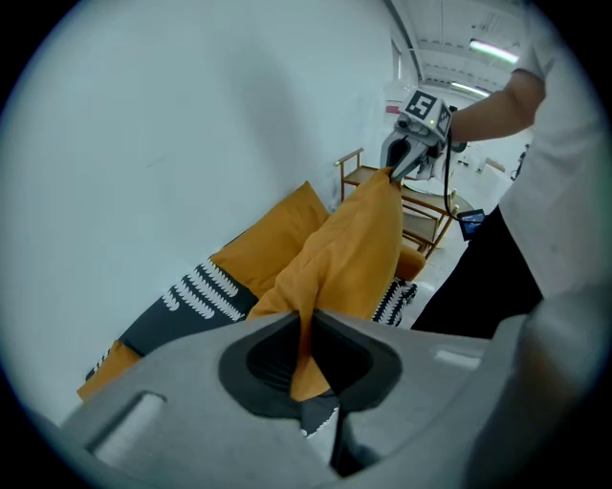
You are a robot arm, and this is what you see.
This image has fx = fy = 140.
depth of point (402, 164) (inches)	9.3
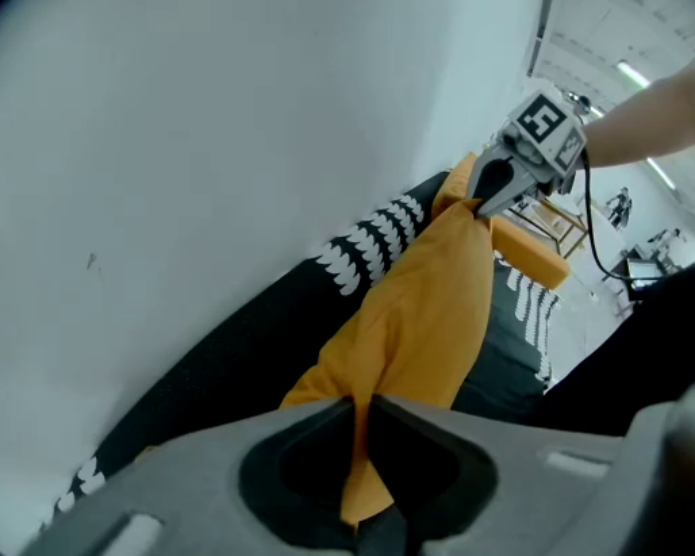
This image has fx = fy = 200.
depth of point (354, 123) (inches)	9.5
